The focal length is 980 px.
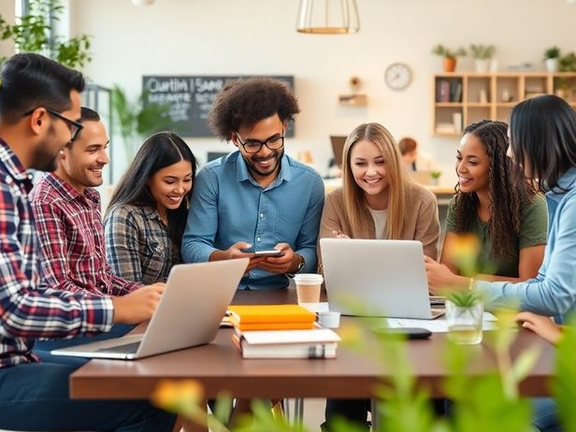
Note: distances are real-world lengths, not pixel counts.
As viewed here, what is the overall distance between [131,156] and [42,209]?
7957 mm

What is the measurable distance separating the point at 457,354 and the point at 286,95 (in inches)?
112

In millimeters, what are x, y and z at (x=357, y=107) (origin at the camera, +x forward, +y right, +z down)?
(10729, 764, -1194)

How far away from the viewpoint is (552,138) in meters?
2.57

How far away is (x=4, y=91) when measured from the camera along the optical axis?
6.88 feet

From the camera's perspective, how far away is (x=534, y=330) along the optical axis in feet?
7.15

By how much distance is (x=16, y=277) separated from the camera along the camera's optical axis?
1.89 meters

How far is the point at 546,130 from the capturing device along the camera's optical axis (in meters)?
2.57

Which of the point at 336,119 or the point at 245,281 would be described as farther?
the point at 336,119

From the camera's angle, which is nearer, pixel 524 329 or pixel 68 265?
pixel 524 329

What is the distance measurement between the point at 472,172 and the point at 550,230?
509 millimetres

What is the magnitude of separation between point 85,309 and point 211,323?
0.87 feet

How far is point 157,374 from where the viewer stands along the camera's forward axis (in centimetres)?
174

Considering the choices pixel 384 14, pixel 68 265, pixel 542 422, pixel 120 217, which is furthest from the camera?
pixel 384 14

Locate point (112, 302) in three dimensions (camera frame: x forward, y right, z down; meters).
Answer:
(1.99, -0.35, 0.17)

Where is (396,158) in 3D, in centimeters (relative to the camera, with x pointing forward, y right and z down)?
(318, 35, -19)

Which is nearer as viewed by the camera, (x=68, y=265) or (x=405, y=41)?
(x=68, y=265)

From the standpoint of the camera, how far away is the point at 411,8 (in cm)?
1062

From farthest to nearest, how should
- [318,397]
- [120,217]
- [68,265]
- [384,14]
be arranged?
1. [384,14]
2. [120,217]
3. [68,265]
4. [318,397]

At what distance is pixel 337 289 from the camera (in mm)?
2423

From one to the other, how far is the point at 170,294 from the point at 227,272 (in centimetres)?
20

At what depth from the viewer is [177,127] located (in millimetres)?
10666

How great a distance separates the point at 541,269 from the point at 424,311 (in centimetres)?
43
